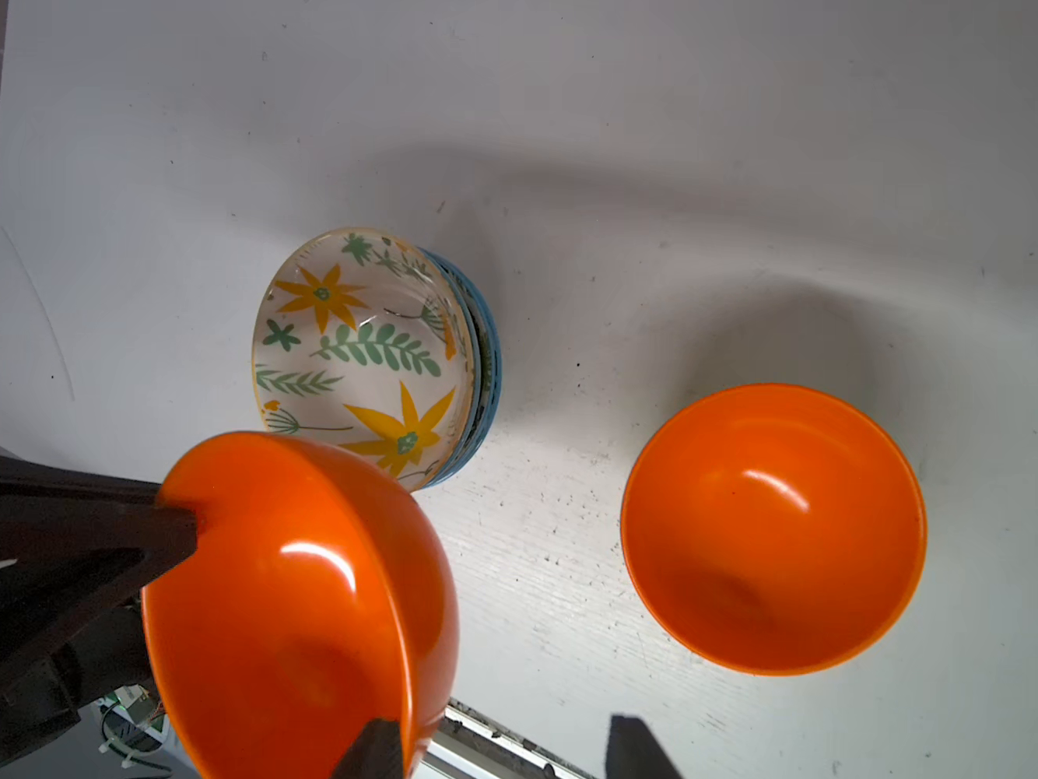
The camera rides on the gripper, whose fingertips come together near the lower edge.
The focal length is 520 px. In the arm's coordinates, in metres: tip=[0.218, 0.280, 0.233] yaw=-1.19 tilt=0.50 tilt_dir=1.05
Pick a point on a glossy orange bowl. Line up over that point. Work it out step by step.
Glossy orange bowl: at (772, 525)
Where the gripper would land: (626, 515)
Gap right in the picture ≈ 0.072 m
Gap up in the picture ≈ 0.005 m
Picture right, in the arm's axes = (cos(yaw), sin(yaw)) = (cos(-1.19), sin(-1.19)) = (0.372, -0.928)
Picture up, in the arm's axes = (-sin(yaw), cos(yaw)) = (0.928, 0.372)
Move = gap right × picture right + gap up × picture up = 0.072 × (0.372, -0.928) + 0.005 × (0.928, 0.372) = (0.031, -0.065) m
Goal = tip + move = (0.218, 0.280) + (0.031, -0.065) = (0.249, 0.215) m
Distance to move = √(0.031² + (-0.065)²) = 0.072 m
Lined up already (within 0.02 m)? 0.072 ≥ 0.02, so no
